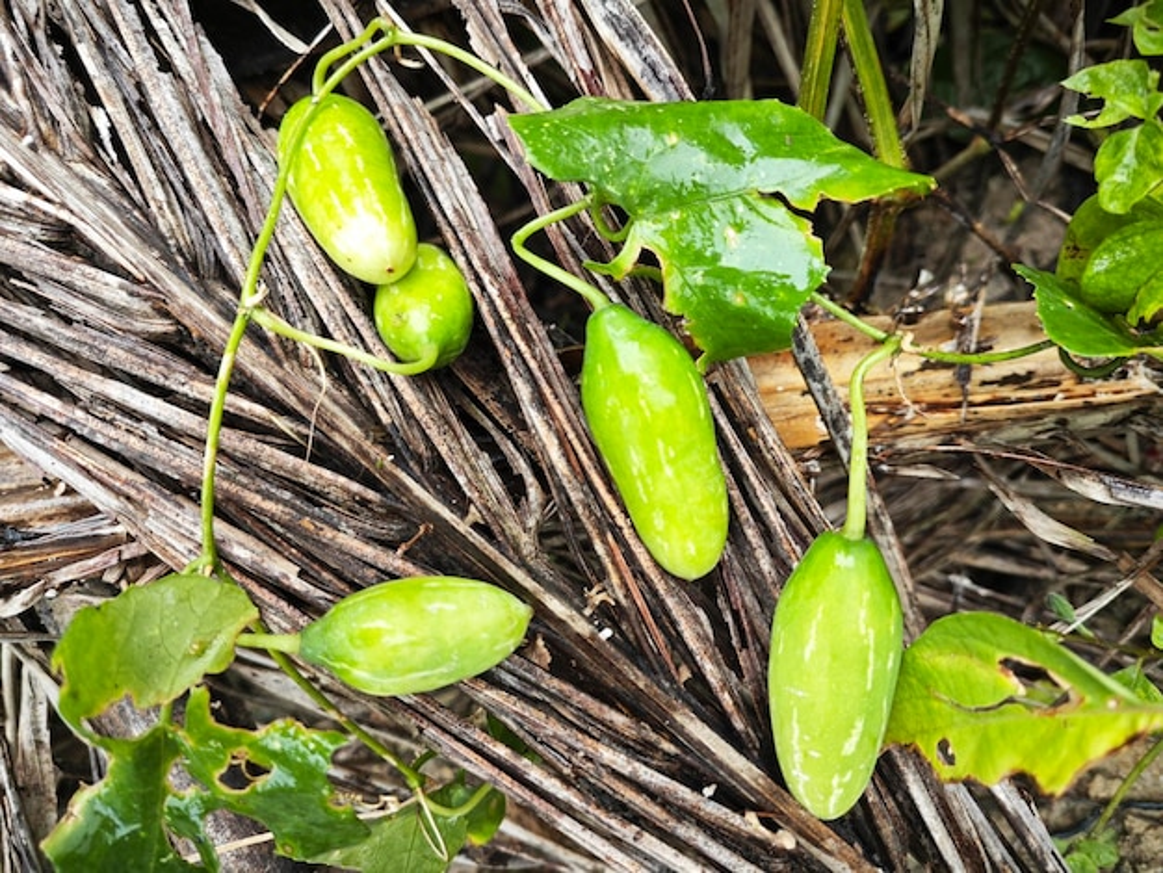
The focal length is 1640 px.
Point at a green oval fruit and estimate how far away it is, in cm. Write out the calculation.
Pixel: (835, 673)
Opposite edges: (820, 818), (842, 535)
Span in pixels = √((842 − 820)² + (818 − 535)²) = 284 px
True span ≈ 5.3 cm
Depth = focal length × true span / span in pixels = 1640 × 5.3 / 284 = 30.6 cm
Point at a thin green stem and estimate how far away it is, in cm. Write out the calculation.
Pixel: (214, 443)
Opposite edges: (199, 571), (240, 307)
Span in pixels = √((240 − 199)² + (571 − 307)²) = 267 px
True span ≈ 5.2 cm
Depth = focal length × true span / span in pixels = 1640 × 5.2 / 267 = 31.9 cm
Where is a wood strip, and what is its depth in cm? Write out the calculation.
Pixel: (939, 390)
Opposite edges: (757, 383), (1158, 387)
Span in pixels = √((1158 − 757)² + (387 − 383)²) = 401 px
True span ≈ 8.9 cm
Depth = focal length × true span / span in pixels = 1640 × 8.9 / 401 = 36.4 cm
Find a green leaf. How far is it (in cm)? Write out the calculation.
Pixel: (714, 201)
Opposite edges: (513, 116), (818, 246)
Span in pixels = √((818 − 513)² + (246 − 116)²) = 332 px
True span ≈ 6.3 cm
Depth = focal length × true span / span in pixels = 1640 × 6.3 / 332 = 31.1 cm
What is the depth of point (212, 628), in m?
0.314
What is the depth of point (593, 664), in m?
0.333
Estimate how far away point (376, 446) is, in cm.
33.4
